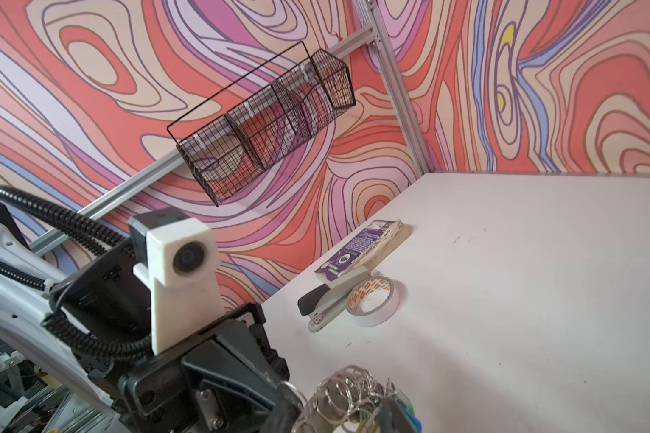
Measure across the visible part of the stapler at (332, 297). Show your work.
Real size ≈ 13.7 cm
Edge pixels: (308, 315), (369, 271)
Apparent size = √((369 - 308)² + (315 - 271)²) = 75 px
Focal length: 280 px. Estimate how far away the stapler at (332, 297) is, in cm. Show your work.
Depth = focal length × real size / apparent size = 280 × 13.7 / 75 = 51.1 cm
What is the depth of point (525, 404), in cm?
27.3
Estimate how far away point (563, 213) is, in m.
0.439
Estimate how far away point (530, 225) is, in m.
0.456
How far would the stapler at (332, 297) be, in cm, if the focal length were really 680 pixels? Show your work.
Depth = focal length × real size / apparent size = 680 × 13.7 / 75 = 124.2 cm
